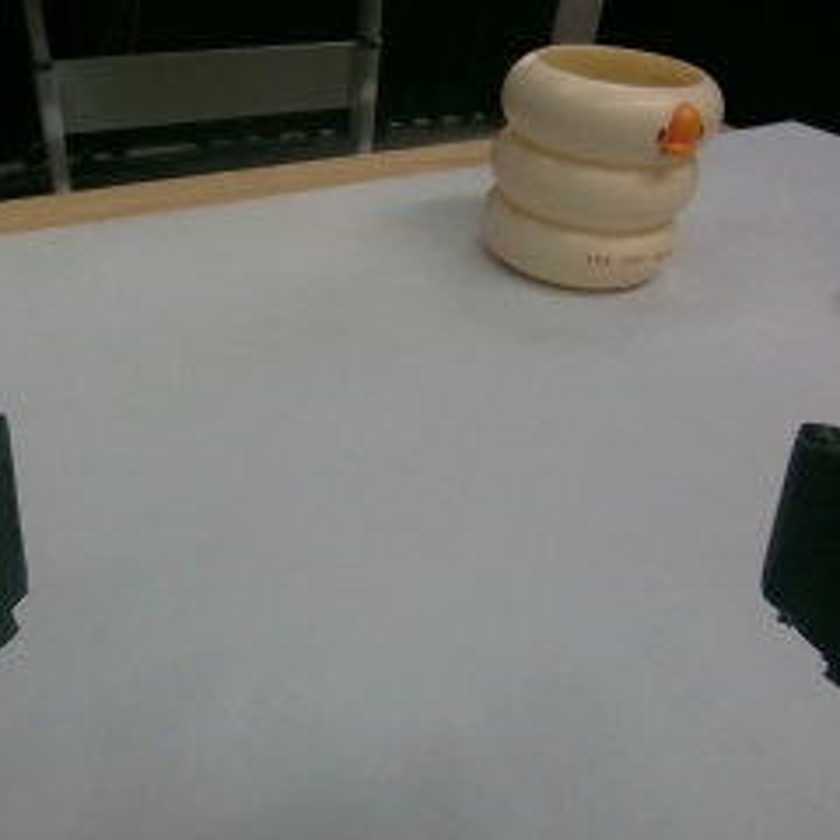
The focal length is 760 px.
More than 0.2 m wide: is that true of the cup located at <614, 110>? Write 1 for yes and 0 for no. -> 0
